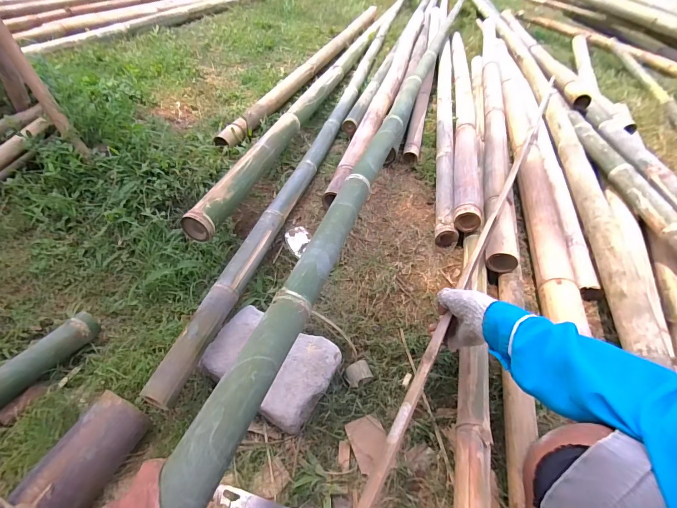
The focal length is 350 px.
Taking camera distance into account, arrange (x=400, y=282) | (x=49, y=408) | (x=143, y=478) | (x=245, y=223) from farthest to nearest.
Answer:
1. (x=245, y=223)
2. (x=400, y=282)
3. (x=49, y=408)
4. (x=143, y=478)

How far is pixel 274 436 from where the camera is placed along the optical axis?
0.703 metres

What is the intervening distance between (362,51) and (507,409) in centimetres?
190.9

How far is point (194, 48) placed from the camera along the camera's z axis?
1.854 meters

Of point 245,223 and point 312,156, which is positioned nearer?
point 245,223

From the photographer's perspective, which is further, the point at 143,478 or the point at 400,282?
the point at 400,282

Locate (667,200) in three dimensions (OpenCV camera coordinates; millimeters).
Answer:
(930, -151, 1041)

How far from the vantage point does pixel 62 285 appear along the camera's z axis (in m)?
0.883

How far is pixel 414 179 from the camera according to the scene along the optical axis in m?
1.197

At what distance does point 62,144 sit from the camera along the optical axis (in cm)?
109.8

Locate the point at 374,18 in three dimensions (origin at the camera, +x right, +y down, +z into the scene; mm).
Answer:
(251, -1653, 2488)

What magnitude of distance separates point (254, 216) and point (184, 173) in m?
0.279

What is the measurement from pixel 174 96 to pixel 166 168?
544 millimetres

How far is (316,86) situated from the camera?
1489 mm

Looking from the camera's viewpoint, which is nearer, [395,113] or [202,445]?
[202,445]

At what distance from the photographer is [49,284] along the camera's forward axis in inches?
34.41

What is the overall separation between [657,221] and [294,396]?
104.7 cm

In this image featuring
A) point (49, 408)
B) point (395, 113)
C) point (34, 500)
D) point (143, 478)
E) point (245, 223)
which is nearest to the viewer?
point (143, 478)

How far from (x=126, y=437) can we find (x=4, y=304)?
0.522 m

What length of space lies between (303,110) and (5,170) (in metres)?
0.990

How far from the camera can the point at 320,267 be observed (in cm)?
59.9

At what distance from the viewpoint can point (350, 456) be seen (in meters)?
0.700

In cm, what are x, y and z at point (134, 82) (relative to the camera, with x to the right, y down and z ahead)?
(-84.7, -71.3, 143.0)
